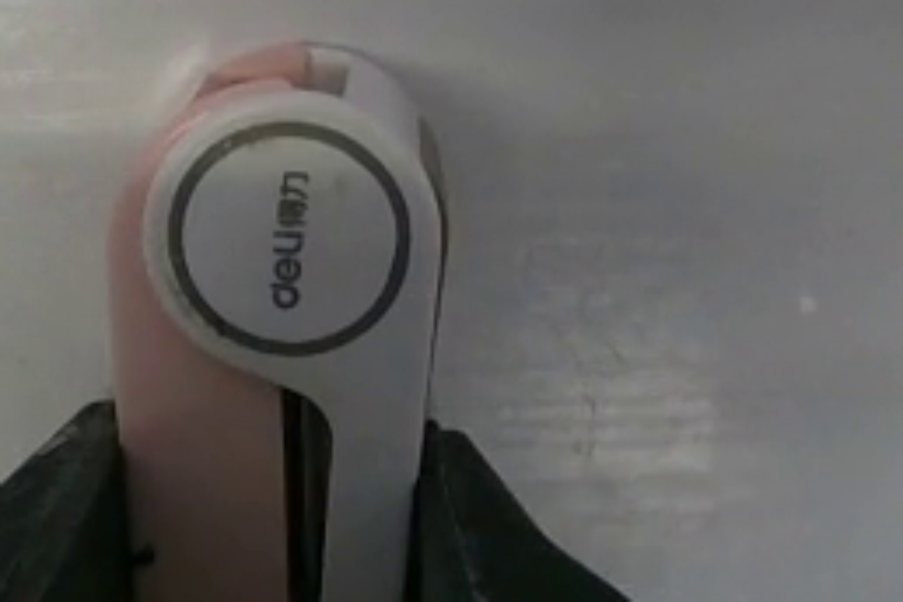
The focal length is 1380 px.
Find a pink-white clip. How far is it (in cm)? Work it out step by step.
Pixel: (278, 229)
Endpoints: (113, 352), (430, 384)
Size in the image = √((430 - 113)² + (384 - 352)²) = 319 px
True size ≈ 2.9 cm
Depth = focal length · true size / size in the image = 1380 · 2.9 / 319 = 12.5 cm
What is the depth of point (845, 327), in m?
0.156
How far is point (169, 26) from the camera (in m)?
0.141
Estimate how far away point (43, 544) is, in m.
0.105
